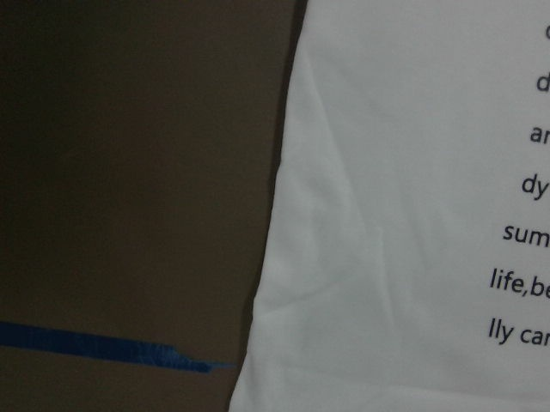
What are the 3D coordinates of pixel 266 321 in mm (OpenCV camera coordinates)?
(-4, 48, 170)

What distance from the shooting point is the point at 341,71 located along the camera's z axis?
0.164 m

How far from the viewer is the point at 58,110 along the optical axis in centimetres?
15.7

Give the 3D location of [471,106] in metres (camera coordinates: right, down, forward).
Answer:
(0.083, -0.043, 0.170)

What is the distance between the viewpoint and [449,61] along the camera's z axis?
0.549 ft

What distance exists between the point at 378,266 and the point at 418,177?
0.042 m

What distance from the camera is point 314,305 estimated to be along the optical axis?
0.171 m

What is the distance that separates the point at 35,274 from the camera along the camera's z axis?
0.528ft

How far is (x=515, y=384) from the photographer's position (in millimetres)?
180

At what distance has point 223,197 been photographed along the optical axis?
0.544ft

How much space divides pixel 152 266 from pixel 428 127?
0.129 meters

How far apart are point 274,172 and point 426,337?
0.324ft

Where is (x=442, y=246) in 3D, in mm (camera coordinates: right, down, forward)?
(72, 17, 174)

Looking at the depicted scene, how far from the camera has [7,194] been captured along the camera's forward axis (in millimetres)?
157

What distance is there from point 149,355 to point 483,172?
16.3 cm

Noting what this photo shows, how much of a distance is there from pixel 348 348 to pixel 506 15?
0.157 meters

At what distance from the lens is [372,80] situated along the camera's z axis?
16.5 centimetres

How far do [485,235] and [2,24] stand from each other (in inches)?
8.43
